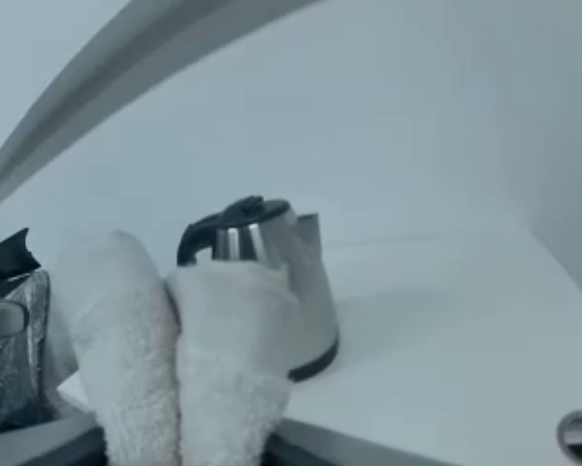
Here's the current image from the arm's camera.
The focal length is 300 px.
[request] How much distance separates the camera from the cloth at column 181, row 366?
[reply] around 70 millimeters
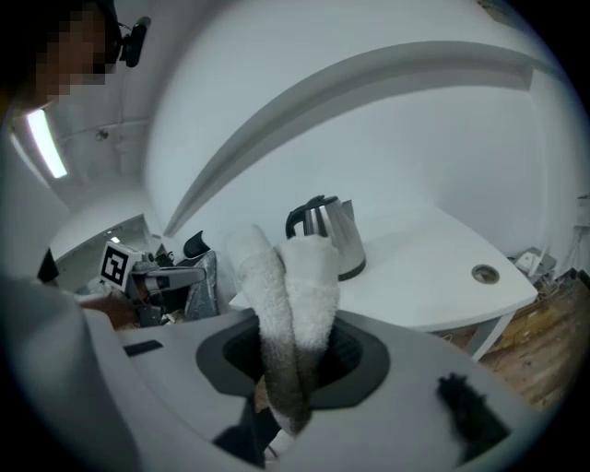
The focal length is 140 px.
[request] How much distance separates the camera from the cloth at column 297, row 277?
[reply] around 78 millimeters
